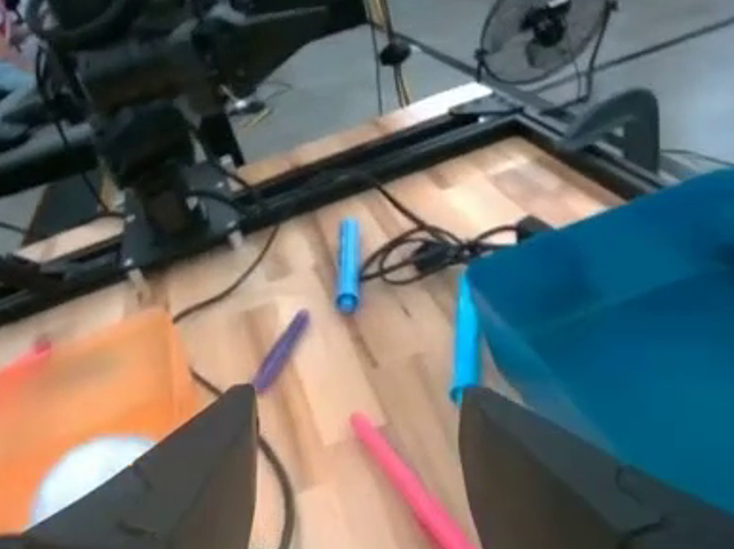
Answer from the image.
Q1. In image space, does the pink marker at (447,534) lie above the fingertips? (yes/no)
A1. No

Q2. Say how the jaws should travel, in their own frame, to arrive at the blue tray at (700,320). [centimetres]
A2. right: 23.2, down: 8.2, forward: 25.3

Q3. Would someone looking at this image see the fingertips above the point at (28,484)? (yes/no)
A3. Yes

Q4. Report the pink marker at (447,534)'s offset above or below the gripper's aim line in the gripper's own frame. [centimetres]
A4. down: 15.4

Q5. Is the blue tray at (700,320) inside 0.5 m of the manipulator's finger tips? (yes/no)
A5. Yes

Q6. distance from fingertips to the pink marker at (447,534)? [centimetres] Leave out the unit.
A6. 22.2

